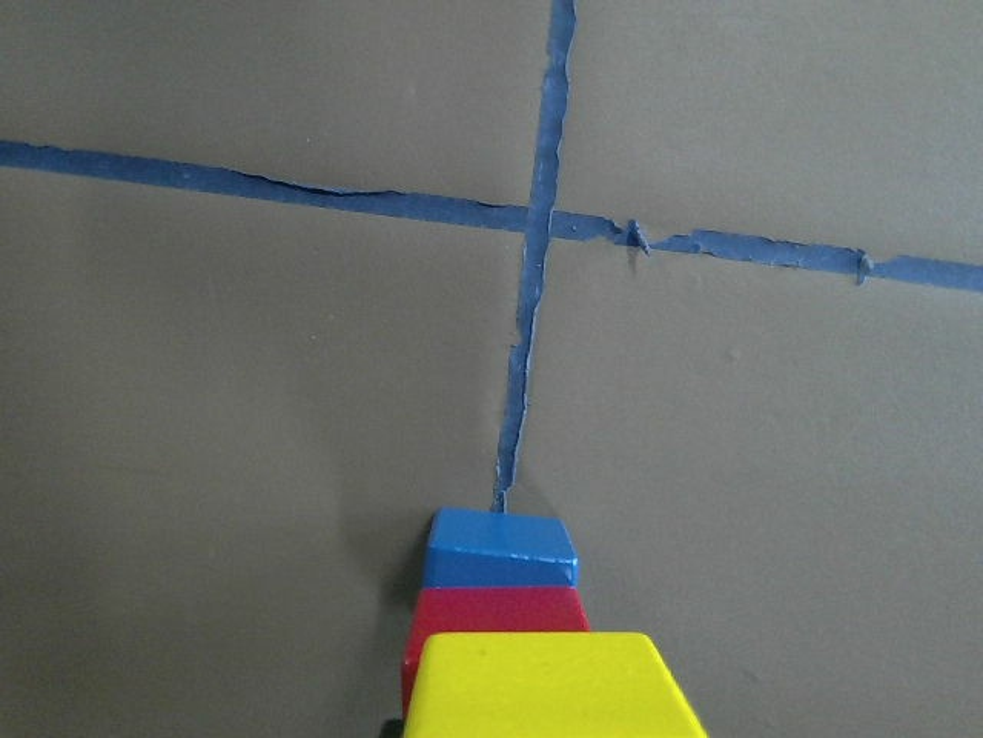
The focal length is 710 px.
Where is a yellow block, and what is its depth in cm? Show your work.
Position in the image: (630, 677)
Edge pixels: (417, 684), (676, 684)
Size in pixels = 676 - 417 = 259 px
Real size ≈ 5.3 cm
Depth = focal length · real size / size in pixels = 710 · 5.3 / 259 = 14.5 cm
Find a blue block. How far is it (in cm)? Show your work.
Position in the image: (476, 549)
Edge pixels: (427, 547), (573, 547)
Size in pixels = 573 - 427 = 146 px
Real size ≈ 5.1 cm
Depth = focal length · real size / size in pixels = 710 · 5.1 / 146 = 24.8 cm
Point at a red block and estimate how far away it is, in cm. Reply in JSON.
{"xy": [446, 608], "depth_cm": 21.2}
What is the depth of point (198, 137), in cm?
27.1
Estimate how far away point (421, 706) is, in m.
0.141
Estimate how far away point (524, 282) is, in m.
0.275
